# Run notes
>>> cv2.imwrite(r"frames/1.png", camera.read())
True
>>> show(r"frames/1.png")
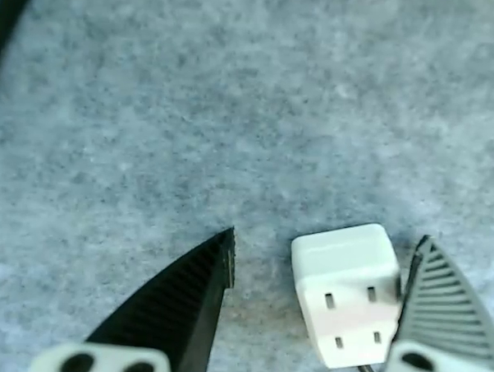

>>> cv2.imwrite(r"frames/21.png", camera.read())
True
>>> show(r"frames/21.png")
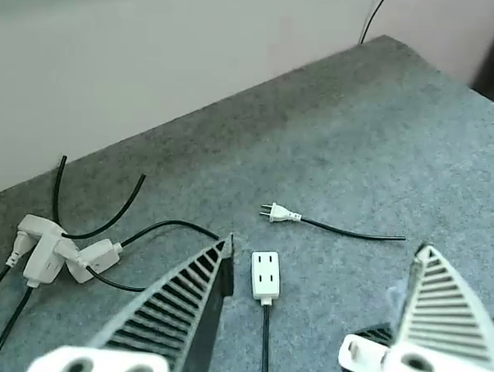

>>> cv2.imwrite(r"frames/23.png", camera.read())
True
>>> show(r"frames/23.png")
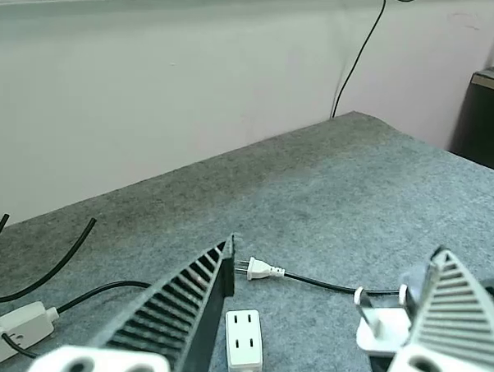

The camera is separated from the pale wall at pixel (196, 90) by 0.590 metres.
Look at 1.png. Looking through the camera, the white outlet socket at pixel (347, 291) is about 0.104 metres away.
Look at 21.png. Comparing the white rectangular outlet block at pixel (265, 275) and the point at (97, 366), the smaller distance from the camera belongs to the point at (97, 366).
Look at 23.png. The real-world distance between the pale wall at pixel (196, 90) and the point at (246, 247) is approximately 0.269 metres.
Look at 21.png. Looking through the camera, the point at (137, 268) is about 0.414 metres away.
